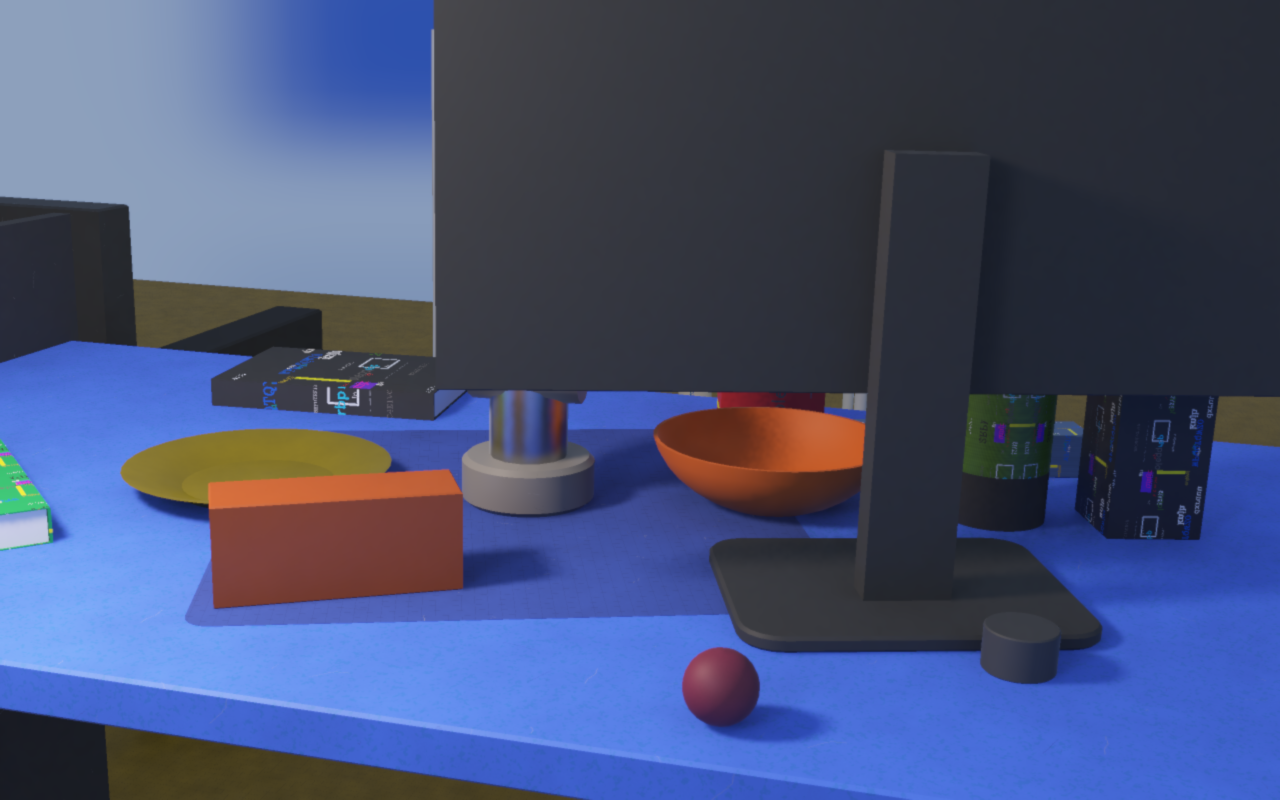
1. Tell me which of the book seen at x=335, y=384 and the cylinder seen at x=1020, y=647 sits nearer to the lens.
the cylinder
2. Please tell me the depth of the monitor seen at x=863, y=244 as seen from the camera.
84.6 cm
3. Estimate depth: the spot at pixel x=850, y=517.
105.9 cm
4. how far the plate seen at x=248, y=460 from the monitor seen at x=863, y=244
54.9 cm
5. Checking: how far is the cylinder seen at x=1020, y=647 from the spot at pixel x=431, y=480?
37.0 cm
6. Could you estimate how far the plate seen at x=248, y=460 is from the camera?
113.8 cm
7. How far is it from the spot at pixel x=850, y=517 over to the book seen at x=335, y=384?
50.6 cm
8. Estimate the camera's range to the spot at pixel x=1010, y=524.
103.7 cm
